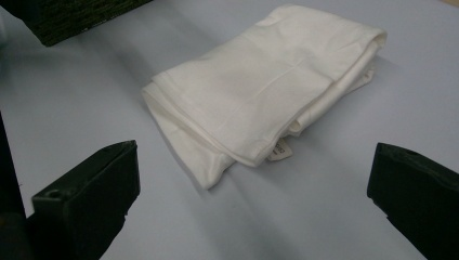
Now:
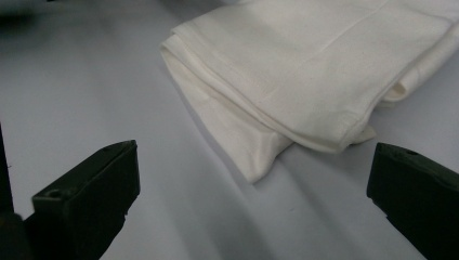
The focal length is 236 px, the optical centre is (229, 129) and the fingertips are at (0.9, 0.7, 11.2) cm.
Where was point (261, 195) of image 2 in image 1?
[213, 197]
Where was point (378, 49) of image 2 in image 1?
[288, 97]
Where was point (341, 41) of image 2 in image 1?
[268, 89]
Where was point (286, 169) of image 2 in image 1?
[231, 179]
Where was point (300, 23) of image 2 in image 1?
[243, 74]
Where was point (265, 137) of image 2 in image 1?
[216, 157]
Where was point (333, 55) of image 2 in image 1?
[262, 100]
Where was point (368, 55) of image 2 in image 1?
[281, 101]
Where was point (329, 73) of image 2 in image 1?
[258, 112]
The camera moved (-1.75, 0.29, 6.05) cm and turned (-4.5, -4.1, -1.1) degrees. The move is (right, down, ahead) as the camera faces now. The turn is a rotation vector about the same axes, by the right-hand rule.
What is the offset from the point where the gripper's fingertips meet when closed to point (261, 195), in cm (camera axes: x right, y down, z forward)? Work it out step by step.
In image 1: (213, 197)
Lens distortion: small
With the camera's turn undone = (213, 197) rotated by (4.5, 4.1, 1.1) degrees = (229, 177)
Disparity in x = 229 - 261 = -32 px
Pixels from centre = 229 - 229 = 0 px
Depth = (focal length * move right - pixels from centre * move ahead) / disparity = (236 * (-1.75) - 0 * 6.05) / (-32) = (-413 - 0) / (-32) = -413 / (-32) = 12.9 cm
Right of the camera = (x - centre x) * depth / focal length = (261 - 229) * 12.9 / 236 = 1.7 cm
Down from the camera = (y - centre y) * depth / focal length = (195 - 129) * 12.9 / 236 = 3.6 cm
From the fingertips = (right, down, depth) - fingertips = (1.7, 3.6, 12.9) - (0.9, 0.7, 11.2) = (0.8, 2.9, 1.7) cm
Between the fingers? no
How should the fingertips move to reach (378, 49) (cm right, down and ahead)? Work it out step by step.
In image 1: (288, 97)
Lens distortion: small
With the camera's turn undone = (288, 97) rotated by (4.5, 4.1, 1.1) degrees = (308, 78)
Disparity in x = 308 - 378 = -70 px
Pixels from centre = 308 - 229 = 79 px
Depth = (focal length * move right - pixels from centre * move ahead) / disparity = (236 * (-1.75) - 79 * 6.05) / (-70) = (-413 - 477.95) / (-70) = -890.95 / (-70) = 12.7 cm
Right of the camera = (x - centre x) * depth / focal length = (378 - 229) * 12.7 / 236 = 8.0 cm
Down from the camera = (y - centre y) * depth / focal length = (49 - 129) * 12.7 / 236 = -4.3 cm
From the fingertips = (right, down, depth) - fingertips = (8.0, -4.3, 12.7) - (0.9, 0.7, 11.2) = (7.1, -5.0, 1.5) cm
Between the fingers? no
